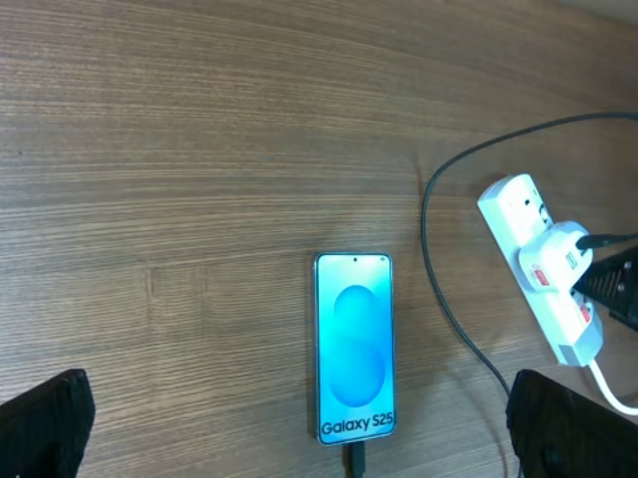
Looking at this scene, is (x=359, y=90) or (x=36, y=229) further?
(x=359, y=90)

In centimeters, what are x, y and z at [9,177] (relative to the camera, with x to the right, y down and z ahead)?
(-18.9, -3.8, 25.5)

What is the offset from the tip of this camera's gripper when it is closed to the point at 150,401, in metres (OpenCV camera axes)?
(-0.107, 0.073, 0.184)

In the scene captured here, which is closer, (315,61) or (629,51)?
(315,61)

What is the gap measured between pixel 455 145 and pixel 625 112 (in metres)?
0.301

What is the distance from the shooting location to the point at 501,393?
0.418 meters

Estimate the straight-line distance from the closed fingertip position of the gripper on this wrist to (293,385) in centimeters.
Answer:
24.2

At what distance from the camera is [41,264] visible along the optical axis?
0.848 feet

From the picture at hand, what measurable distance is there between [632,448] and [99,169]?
29.7cm

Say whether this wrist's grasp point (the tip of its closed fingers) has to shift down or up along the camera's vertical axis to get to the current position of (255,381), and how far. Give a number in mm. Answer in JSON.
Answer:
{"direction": "down", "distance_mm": 70}

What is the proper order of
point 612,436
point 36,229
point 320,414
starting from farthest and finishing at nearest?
1. point 320,414
2. point 36,229
3. point 612,436

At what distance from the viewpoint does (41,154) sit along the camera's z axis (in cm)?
26.4

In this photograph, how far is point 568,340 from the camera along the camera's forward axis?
0.434 metres

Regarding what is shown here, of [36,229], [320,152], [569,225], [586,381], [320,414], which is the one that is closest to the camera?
[36,229]

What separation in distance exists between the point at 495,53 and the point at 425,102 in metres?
0.119

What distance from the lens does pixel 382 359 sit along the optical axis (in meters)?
0.350

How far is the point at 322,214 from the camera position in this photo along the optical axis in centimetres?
34.9

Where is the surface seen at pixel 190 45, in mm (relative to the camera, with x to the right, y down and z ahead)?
(-95, -142, 313)

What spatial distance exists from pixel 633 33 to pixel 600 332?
41.1cm

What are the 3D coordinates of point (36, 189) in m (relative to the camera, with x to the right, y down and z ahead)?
(-0.176, -0.031, 0.261)

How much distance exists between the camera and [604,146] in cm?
53.0

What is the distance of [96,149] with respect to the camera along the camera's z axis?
0.913 feet

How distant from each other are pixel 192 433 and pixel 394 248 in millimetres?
214

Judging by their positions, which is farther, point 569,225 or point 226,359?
point 569,225

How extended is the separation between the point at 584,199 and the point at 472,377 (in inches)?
10.17

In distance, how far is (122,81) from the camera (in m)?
0.290

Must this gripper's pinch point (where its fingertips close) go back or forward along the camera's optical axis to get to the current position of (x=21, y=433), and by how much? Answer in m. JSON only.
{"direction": "back", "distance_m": 0.025}
